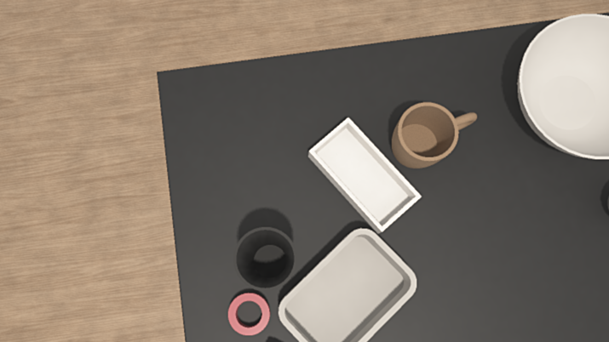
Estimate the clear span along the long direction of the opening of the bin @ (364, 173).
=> 12.5 centimetres
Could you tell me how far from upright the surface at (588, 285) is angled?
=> 90°
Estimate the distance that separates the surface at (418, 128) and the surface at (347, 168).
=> 10.7 centimetres
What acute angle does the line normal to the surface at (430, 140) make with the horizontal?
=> 89°
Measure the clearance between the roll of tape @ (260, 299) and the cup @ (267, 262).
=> 1.8 centimetres
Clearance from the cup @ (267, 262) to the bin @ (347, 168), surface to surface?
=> 9.9 centimetres
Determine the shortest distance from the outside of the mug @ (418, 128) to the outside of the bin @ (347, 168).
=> 1.4 centimetres
